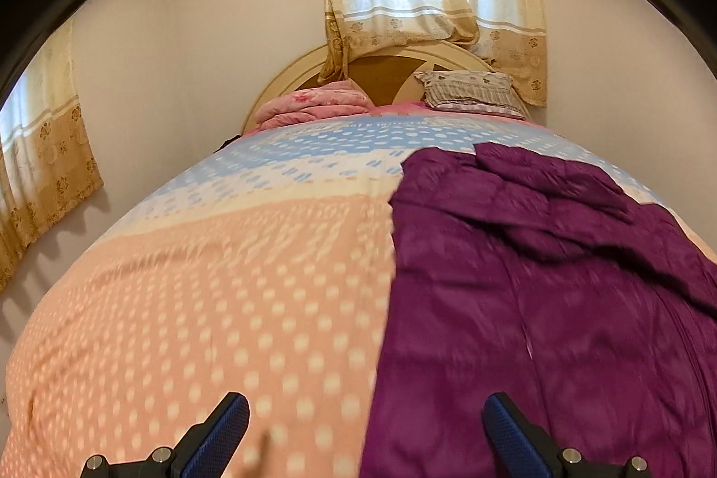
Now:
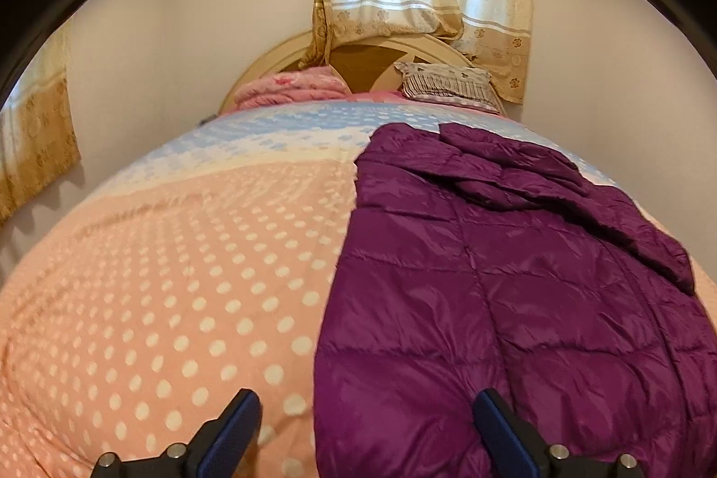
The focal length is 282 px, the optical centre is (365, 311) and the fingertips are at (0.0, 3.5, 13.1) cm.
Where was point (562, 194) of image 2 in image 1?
[616, 236]
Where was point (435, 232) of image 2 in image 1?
[488, 306]
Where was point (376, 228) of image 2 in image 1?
[421, 308]
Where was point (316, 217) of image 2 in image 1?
[350, 281]
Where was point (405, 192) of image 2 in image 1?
[451, 247]
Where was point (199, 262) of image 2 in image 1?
[221, 339]
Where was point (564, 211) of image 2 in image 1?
[618, 256]
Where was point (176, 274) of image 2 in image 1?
[198, 351]
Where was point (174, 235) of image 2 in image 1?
[193, 300]
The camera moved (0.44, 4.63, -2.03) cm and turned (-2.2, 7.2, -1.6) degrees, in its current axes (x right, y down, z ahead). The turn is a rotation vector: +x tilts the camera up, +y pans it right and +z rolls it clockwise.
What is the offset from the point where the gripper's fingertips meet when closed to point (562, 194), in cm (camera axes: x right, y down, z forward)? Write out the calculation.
In image 1: (616, 236)
Lens distortion: too large to triangulate
Estimated depth ≈ 20.0 cm
Right of the camera ≈ 18.5 cm
Down from the camera ≈ -11.0 cm
Offset = (right, down, depth) − fingertips = (18.5, -11.0, 20.0) − (0.0, 3.5, 13.1) = (18.5, -14.5, 6.9) cm
Is that point where the fingertips would close? no
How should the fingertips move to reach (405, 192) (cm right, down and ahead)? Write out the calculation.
In image 1: (451, 247)
Lens distortion: too large to triangulate
Estimated depth ≈ 20.8 cm
Right of the camera ≈ 3.2 cm
Down from the camera ≈ -9.4 cm
Offset = (right, down, depth) − fingertips = (3.2, -9.4, 20.8) − (0.0, 3.5, 13.1) = (3.2, -12.9, 7.7) cm
Is that point where the fingertips would close? no
